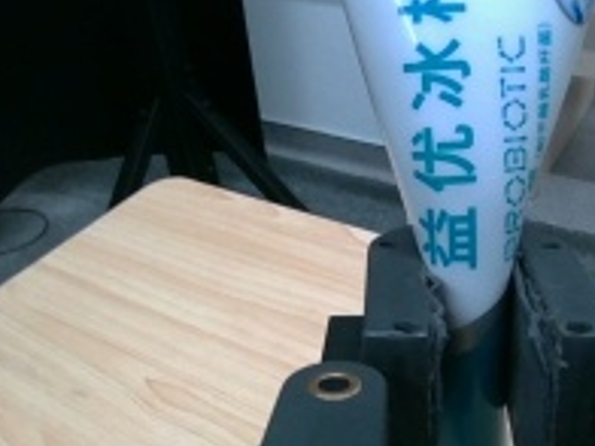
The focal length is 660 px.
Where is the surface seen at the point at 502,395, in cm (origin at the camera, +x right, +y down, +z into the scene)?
(3.0, 2.5, 9.1)

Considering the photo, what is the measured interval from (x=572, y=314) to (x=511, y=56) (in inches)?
1.22

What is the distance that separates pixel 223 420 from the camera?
0.373m

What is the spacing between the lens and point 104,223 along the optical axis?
0.554 meters

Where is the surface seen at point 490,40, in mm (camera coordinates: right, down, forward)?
(22, -21, 73)

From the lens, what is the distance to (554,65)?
7.4cm

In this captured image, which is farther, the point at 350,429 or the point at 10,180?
the point at 10,180

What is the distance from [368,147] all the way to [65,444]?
137.8 cm

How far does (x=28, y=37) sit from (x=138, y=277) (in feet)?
3.574

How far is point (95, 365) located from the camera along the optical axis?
0.423 meters

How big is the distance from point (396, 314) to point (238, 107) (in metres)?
1.551

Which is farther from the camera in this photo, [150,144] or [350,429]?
[150,144]

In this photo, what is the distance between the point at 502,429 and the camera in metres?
0.092

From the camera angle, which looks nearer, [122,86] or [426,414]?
[426,414]

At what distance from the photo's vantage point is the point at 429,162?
0.080 meters

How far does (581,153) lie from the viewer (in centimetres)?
170.5

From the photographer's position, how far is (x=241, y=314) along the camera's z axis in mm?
443
